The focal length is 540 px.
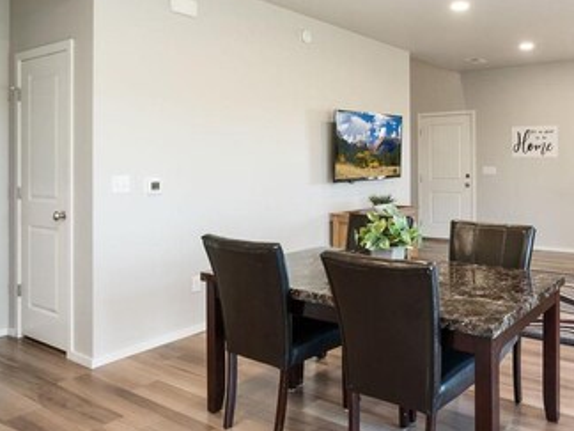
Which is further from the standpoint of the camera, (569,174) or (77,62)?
(569,174)

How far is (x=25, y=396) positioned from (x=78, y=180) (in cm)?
127

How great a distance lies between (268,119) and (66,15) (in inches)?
62.4

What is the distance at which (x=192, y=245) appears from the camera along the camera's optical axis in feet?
13.7

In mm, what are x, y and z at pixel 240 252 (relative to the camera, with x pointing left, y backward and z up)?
(182, -2427, -154)

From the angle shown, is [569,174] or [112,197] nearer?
[112,197]

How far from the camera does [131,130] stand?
12.3 ft

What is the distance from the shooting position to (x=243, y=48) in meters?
4.38

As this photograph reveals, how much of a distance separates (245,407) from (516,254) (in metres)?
1.65

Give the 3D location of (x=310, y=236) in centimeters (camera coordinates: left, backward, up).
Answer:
(-25, -508, -19)

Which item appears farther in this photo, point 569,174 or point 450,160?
point 450,160

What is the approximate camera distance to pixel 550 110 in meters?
6.75

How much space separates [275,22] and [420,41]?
1.95m

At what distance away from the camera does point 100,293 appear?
12.1 feet

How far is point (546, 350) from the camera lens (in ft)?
8.08

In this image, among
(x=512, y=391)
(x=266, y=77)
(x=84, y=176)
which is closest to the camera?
(x=512, y=391)

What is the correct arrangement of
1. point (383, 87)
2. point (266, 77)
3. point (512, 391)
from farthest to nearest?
1. point (383, 87)
2. point (266, 77)
3. point (512, 391)

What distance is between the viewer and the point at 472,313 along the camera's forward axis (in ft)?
6.41

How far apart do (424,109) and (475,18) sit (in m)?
3.40

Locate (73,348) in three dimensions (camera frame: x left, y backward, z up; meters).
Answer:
(1.32, -3.87, -0.84)

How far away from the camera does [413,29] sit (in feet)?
17.1

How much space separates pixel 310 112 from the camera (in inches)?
196

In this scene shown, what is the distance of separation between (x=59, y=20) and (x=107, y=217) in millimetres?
1350
